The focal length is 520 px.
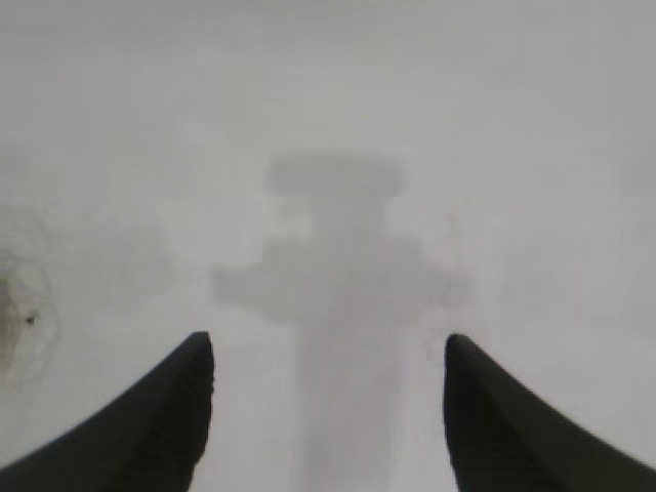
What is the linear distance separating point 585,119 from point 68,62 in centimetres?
34.5

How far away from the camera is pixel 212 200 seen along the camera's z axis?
352 mm

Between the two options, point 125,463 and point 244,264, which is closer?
point 125,463

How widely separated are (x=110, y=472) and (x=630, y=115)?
383mm

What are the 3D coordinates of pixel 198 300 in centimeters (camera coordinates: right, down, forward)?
(-8.9, 4.4, 35.3)

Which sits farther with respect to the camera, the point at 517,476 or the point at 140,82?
the point at 140,82

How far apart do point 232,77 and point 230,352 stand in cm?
18.3

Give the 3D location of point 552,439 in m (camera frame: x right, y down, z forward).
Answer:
(0.033, 0.031, 0.079)

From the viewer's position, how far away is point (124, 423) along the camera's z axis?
8.2 centimetres

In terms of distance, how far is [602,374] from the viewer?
0.36m

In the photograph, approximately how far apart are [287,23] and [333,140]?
83 mm

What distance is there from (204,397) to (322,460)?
0.896ft

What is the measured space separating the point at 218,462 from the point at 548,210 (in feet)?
0.92

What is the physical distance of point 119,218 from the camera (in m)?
0.35

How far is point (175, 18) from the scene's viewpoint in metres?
0.35

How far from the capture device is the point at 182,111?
348mm

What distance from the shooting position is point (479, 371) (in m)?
0.10

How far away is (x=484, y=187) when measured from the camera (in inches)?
14.04

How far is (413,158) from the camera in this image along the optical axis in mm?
355

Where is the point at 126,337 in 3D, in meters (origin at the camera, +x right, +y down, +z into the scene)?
(-0.137, 0.069, 0.353)

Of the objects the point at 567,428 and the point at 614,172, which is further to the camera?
the point at 614,172
